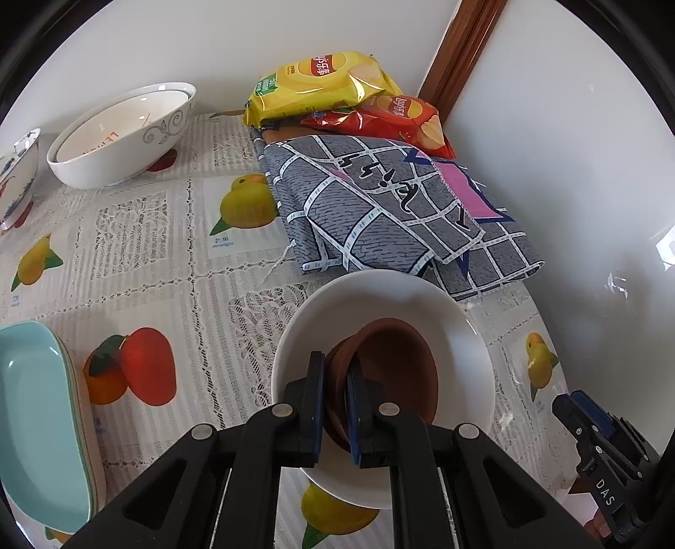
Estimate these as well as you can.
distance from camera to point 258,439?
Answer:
2.5in.
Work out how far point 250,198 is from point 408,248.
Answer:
6.0in.
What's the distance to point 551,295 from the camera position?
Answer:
12.9in.
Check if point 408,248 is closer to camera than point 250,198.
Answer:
Yes.
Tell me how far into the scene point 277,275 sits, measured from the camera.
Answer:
7.4in.
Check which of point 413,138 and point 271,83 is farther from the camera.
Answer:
Point 413,138.
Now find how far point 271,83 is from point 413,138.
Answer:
7.4in.
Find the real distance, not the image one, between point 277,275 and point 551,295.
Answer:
17.2in.
